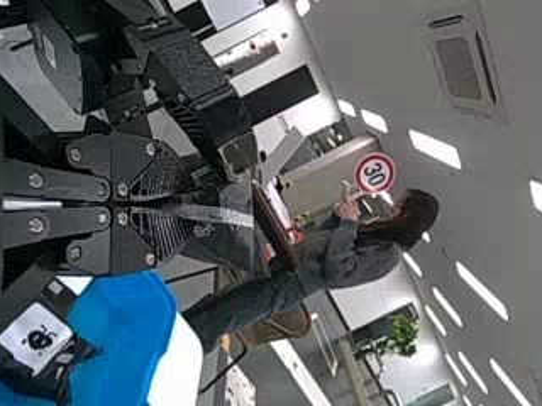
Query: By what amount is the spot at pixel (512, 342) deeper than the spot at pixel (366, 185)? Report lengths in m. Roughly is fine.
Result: 0.6m.
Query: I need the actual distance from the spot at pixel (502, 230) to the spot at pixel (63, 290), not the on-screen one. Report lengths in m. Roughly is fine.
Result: 4.1m.
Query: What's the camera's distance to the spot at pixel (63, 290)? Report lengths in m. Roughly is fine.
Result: 0.5m.
